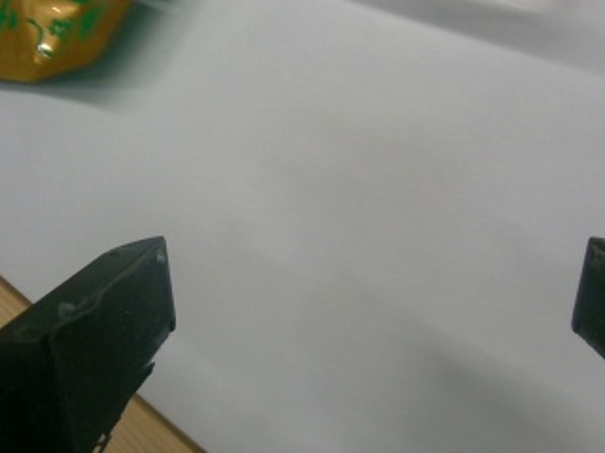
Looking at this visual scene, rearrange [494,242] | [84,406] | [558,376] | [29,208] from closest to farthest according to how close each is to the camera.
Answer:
[84,406] → [558,376] → [494,242] → [29,208]

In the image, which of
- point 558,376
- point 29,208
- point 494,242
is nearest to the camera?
point 558,376

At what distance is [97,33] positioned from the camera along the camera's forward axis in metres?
0.213

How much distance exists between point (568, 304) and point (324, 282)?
0.286 feet

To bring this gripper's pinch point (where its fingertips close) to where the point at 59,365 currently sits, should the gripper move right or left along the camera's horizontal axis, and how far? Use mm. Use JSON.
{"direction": "left", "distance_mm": 51}

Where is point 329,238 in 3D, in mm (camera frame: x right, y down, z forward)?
(11, 5, 161)

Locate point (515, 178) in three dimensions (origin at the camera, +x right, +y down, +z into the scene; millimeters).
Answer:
(88, -20, 162)

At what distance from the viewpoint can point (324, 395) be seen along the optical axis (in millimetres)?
136

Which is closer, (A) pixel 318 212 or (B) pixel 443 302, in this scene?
(B) pixel 443 302

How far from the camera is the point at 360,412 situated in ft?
0.432

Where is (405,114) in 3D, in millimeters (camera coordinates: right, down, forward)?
(47, -51, 184)

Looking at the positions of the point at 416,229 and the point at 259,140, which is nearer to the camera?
the point at 416,229

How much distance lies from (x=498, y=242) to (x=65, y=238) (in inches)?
6.85

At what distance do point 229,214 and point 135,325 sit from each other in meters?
0.099

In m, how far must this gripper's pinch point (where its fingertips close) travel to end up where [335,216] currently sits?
0.055

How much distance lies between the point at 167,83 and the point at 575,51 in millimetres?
202

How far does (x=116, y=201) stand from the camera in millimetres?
183

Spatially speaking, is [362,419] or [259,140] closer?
[362,419]

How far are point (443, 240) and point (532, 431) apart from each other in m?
0.069

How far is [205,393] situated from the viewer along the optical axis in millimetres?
141

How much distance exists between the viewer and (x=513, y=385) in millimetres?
129

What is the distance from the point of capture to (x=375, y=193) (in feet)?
0.550

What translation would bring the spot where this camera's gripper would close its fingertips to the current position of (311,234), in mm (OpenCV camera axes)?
(-14, -3, 52)

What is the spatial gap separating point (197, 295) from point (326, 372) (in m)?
0.056

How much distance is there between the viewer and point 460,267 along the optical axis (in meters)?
0.149

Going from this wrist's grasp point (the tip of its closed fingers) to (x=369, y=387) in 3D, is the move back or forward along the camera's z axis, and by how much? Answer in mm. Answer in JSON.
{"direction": "forward", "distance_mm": 24}

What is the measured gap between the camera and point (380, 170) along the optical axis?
0.172 meters
